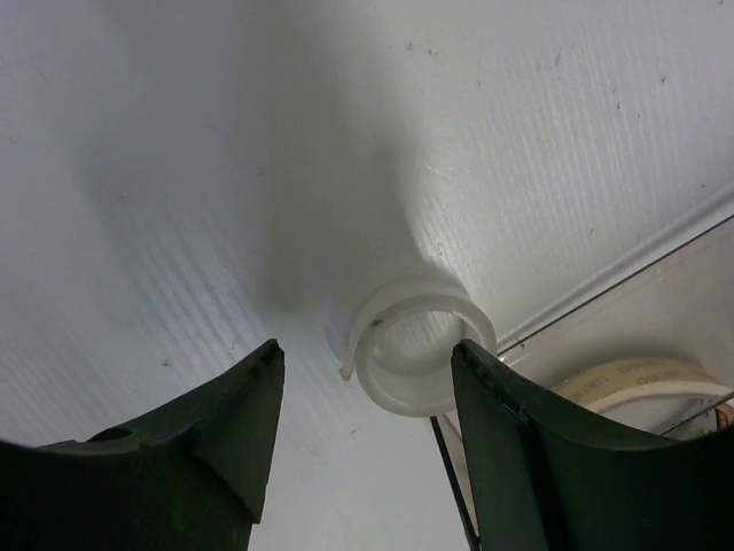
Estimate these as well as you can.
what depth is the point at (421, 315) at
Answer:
17.1 centimetres
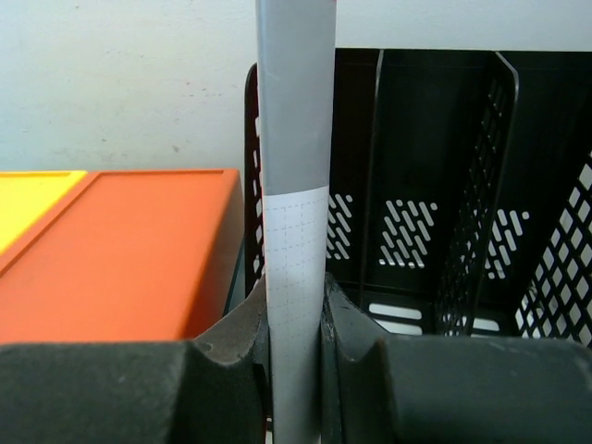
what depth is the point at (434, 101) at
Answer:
28.6 centimetres
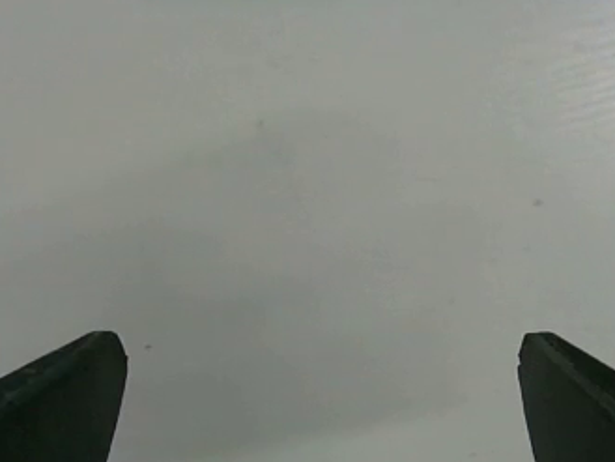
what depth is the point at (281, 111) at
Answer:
32.2 centimetres
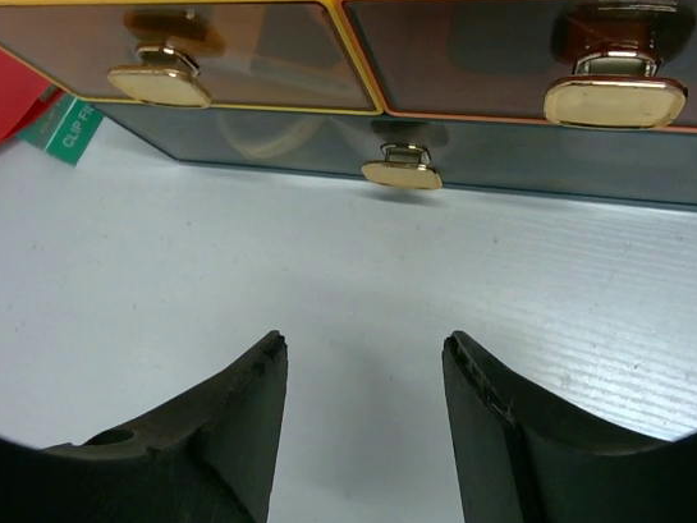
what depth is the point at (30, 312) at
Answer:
35.0 centimetres
